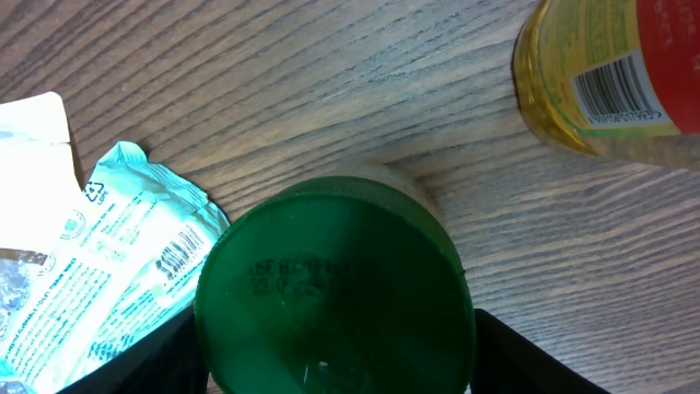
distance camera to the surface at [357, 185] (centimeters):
8.4
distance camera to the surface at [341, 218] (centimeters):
7.4
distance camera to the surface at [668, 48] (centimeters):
6.3
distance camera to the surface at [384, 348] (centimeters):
7.6
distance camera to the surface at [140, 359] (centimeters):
6.6
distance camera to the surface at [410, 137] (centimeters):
15.2
